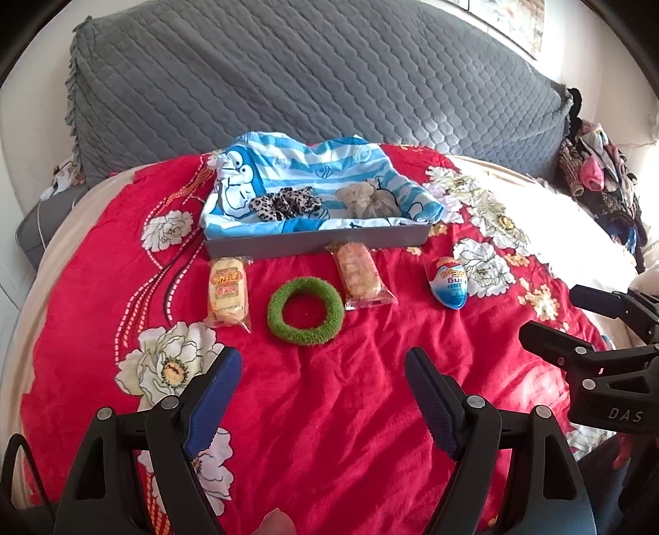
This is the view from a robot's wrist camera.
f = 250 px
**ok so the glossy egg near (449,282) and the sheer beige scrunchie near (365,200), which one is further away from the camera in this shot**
sheer beige scrunchie

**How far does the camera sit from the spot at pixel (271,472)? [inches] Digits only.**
6.2

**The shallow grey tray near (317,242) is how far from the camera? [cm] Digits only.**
31.3

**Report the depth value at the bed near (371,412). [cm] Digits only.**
19.4

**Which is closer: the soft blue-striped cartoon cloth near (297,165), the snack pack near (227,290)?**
snack pack

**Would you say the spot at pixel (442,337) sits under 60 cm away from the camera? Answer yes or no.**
Yes.

